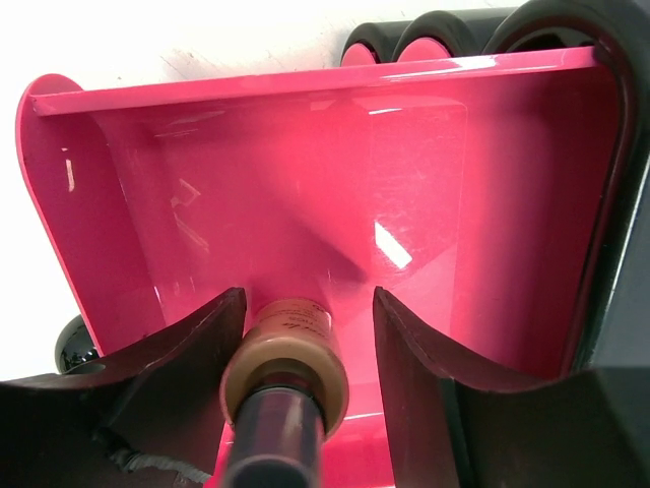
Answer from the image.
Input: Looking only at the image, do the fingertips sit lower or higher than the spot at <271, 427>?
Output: higher
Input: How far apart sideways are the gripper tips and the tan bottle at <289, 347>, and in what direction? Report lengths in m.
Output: left by 0.003 m
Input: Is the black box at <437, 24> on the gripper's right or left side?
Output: right
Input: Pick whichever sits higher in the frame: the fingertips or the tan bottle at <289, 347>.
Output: the fingertips
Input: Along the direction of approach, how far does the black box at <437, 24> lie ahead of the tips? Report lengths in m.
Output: 0.074 m
